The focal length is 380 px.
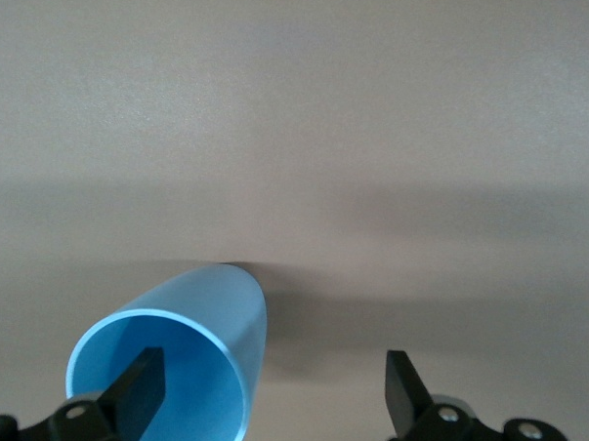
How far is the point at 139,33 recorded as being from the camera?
9.09 inches

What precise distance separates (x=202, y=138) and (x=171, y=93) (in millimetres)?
33

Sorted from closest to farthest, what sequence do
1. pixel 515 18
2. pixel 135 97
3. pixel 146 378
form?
pixel 146 378 < pixel 515 18 < pixel 135 97

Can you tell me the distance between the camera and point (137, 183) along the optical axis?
0.25 meters

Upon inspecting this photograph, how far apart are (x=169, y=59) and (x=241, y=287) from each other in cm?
14.6

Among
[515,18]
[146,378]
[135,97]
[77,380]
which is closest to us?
[146,378]

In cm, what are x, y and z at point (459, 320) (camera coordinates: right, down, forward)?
(10.8, 6.5, 24.3)

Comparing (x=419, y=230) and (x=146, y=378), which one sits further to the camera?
(x=419, y=230)

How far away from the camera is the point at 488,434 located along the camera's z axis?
0.332 ft

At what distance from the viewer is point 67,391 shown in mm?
158

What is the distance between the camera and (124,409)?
11.7 centimetres

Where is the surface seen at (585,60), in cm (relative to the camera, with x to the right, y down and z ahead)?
(16.4, -9.0, 20.8)

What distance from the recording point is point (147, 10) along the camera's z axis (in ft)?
0.75

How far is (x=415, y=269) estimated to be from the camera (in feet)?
0.79

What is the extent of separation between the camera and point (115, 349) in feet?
0.61

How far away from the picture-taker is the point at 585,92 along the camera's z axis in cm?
21.1

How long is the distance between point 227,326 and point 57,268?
0.565 ft

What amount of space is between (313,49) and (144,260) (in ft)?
0.57

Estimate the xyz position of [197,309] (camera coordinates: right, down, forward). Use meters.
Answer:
(-0.041, 0.038, 0.160)

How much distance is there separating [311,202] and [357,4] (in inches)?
4.66

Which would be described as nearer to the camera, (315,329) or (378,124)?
(378,124)

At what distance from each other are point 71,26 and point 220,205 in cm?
14.2

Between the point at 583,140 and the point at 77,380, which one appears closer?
the point at 77,380
